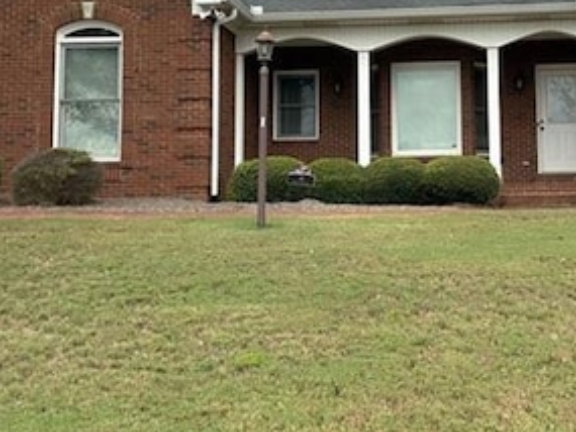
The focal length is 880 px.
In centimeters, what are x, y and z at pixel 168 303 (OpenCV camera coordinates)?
(-89, 66, 704)

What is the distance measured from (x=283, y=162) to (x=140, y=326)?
827 centimetres

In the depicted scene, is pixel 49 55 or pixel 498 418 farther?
pixel 49 55

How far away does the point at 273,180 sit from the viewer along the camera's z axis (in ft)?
47.3

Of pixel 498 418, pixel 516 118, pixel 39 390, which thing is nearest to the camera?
pixel 498 418

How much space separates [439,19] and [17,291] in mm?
10037

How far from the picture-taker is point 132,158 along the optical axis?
1506cm

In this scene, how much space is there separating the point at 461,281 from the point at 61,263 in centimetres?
376

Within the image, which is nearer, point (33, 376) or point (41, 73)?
point (33, 376)

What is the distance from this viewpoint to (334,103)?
1757cm

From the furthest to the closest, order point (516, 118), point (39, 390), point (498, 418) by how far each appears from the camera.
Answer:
point (516, 118) → point (39, 390) → point (498, 418)

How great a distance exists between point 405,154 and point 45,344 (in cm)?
1137

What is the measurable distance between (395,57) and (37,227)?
842 centimetres

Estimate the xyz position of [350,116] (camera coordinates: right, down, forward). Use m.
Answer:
(1.25, -2.00, 17.45)

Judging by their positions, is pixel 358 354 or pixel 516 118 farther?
pixel 516 118

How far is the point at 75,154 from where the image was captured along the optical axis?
1396 cm

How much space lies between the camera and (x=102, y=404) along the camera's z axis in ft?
17.0

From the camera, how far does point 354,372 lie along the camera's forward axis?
17.7ft

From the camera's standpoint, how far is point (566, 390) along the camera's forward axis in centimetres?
495

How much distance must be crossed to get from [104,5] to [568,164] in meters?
9.04

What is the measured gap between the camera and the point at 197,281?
25.1 ft

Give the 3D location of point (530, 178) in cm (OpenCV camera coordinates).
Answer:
(468, -70, 1655)

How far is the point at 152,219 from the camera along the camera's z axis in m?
11.8
